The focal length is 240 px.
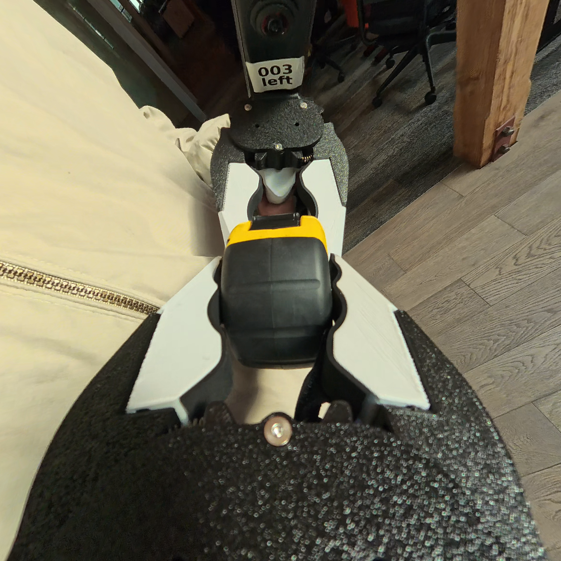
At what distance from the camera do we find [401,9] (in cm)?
128.0

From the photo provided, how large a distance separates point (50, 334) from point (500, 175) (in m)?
1.683

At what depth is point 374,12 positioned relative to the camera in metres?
1.401

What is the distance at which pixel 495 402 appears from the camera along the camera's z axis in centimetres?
90.9

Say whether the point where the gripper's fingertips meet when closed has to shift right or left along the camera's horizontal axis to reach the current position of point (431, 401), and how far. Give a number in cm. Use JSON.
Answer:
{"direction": "right", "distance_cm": 4.0}

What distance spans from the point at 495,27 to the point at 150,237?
1.258 metres

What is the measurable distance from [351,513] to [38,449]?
0.500ft

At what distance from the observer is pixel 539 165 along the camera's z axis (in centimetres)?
108.9

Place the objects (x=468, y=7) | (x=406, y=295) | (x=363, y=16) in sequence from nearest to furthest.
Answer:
(x=468, y=7) → (x=406, y=295) → (x=363, y=16)

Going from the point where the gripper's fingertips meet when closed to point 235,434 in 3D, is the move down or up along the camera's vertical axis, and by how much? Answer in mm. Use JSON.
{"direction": "down", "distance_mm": 48}

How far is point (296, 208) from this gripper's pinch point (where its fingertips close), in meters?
0.085

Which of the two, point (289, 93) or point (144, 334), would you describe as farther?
point (289, 93)

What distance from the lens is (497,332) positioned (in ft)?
3.200

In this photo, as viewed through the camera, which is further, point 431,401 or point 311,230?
point 311,230

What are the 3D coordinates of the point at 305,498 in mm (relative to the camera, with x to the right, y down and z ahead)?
(5, 39, 42)

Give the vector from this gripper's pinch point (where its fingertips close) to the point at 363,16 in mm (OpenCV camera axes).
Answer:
(521, -1628, 1315)

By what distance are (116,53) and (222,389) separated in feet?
15.152

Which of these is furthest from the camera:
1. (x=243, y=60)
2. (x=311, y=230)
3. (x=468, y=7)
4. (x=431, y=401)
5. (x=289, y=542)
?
(x=468, y=7)

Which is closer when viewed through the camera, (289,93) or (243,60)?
(243,60)

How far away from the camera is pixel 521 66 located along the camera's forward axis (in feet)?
2.873

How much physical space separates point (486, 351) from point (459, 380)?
48.85 inches

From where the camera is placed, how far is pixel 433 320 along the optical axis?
1.115m

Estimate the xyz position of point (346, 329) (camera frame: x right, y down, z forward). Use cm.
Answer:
(2.3, 1.7, 8.2)

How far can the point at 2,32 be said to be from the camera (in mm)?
147

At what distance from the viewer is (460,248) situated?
1.153 m

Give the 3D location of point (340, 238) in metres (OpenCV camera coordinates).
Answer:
(0.042, -0.029, 0.164)

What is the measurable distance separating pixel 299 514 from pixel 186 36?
234.33 inches
